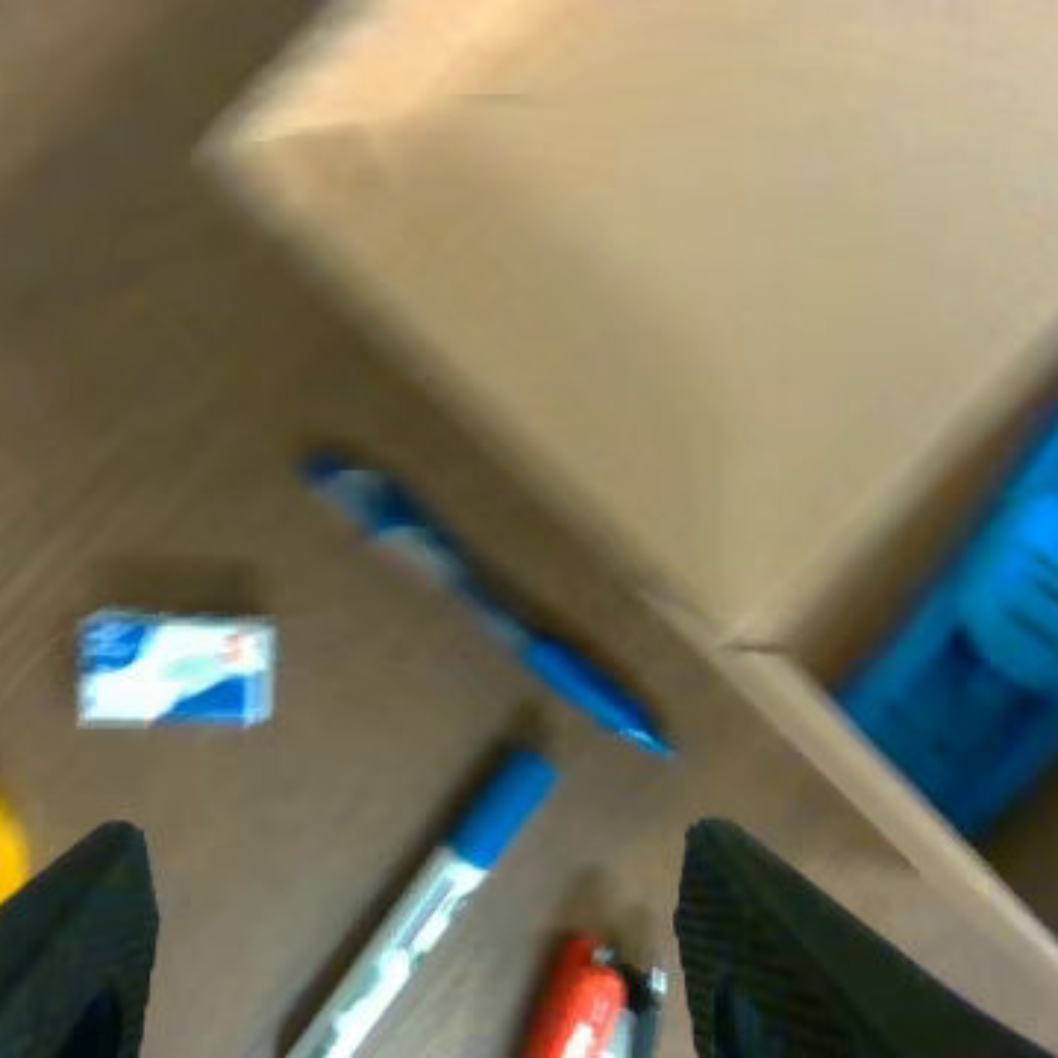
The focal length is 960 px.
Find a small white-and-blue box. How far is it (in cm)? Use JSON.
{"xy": [174, 671], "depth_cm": 28.2}
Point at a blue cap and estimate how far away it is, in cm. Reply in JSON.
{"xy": [506, 803], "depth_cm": 28.9}
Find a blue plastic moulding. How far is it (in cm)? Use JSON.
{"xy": [1050, 603], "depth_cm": 26.8}
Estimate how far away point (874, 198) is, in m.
0.197
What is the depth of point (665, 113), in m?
0.204
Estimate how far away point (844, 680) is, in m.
0.299
